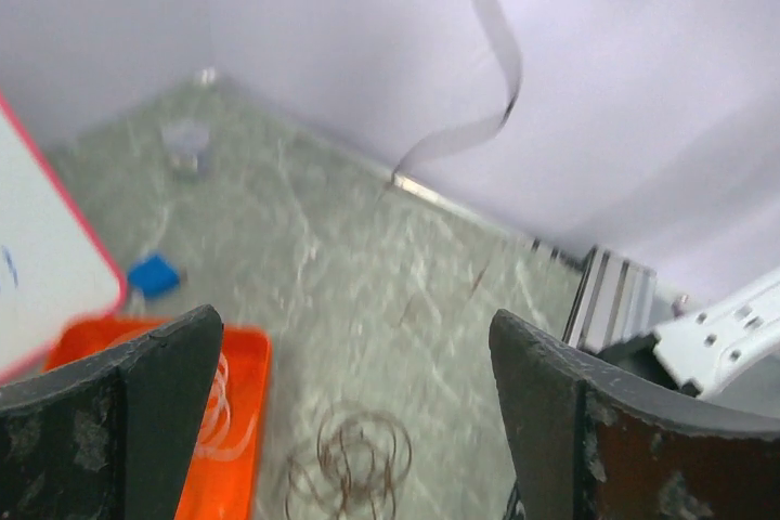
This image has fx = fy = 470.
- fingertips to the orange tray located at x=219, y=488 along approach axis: 0.020 metres
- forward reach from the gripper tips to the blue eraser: 0.220 metres
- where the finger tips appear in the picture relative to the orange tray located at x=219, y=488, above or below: Above
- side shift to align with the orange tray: 0.126 metres to the left
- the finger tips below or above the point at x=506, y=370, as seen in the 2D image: Above
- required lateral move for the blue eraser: Left
